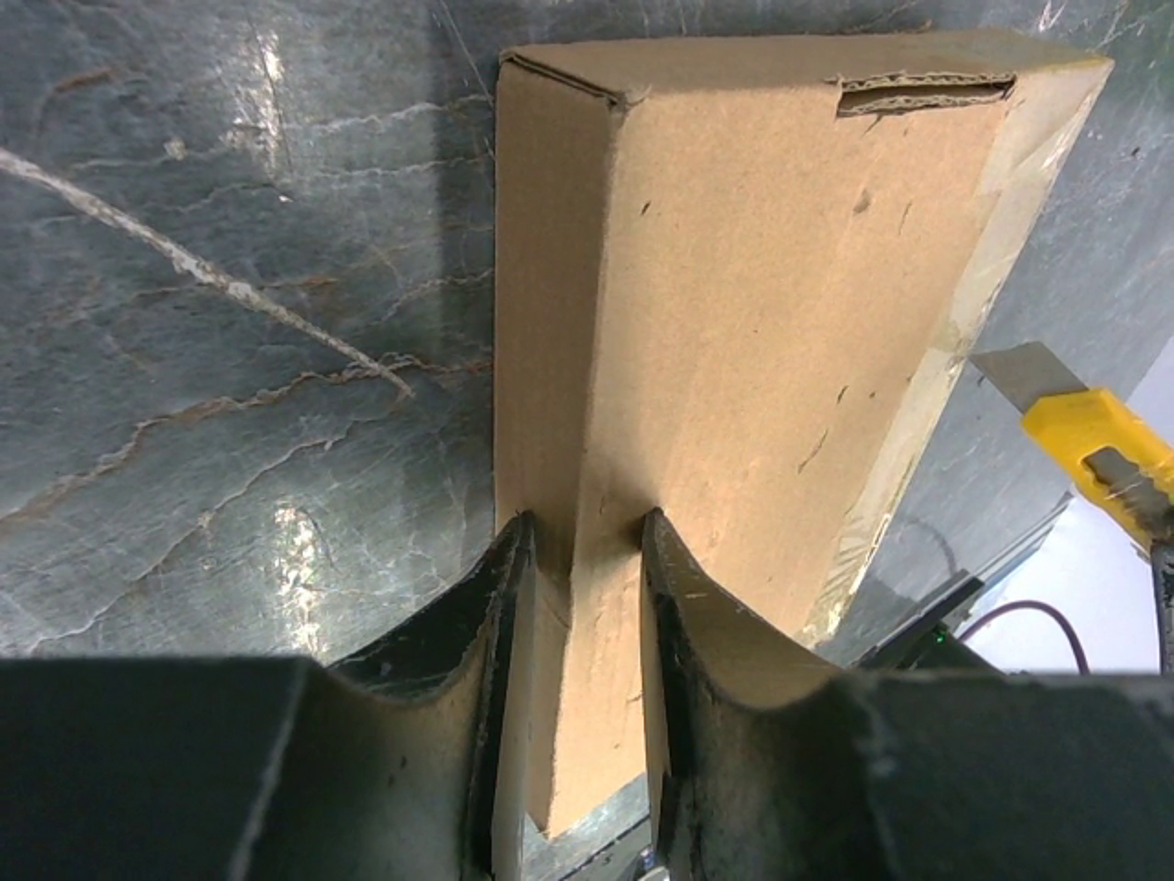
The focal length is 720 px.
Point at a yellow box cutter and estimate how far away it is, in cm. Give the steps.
Position in the image: (1119, 463)
Opposite edges: (1059, 462), (1117, 399)
Size in the image = sqrt((1117 - 1059)^2 + (462 - 399)^2) = 86 px
Actual size: about 2.1 cm
Distance from the camera = focal length * actual size / size in the image = 720 * 2.1 / 86 = 17.6 cm
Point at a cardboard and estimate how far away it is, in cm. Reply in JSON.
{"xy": [760, 234], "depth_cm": 11.2}
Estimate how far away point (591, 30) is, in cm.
11.2
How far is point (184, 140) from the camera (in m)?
0.086
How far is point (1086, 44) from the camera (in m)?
0.221
